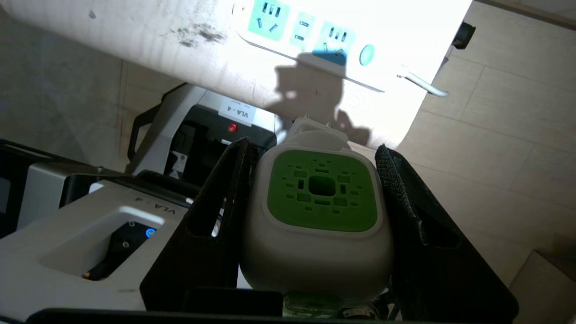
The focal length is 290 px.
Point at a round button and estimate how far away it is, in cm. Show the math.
Position in the image: (367, 54)
Edge pixels: (362, 64), (372, 45)
Apparent span = √((372 - 362)² + (64 - 45)²) = 21 px
True span ≈ 2.2 cm
Distance from the camera = focal length × true span / apparent span = 290 × 2.2 / 21 = 30.4 cm
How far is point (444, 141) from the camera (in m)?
1.14
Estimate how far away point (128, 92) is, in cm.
112.6
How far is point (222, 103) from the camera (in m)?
0.84
